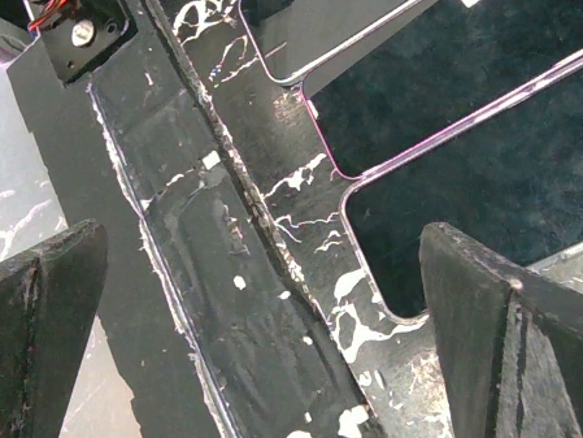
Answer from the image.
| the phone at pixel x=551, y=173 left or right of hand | right |
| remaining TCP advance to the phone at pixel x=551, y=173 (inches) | 3.0 |
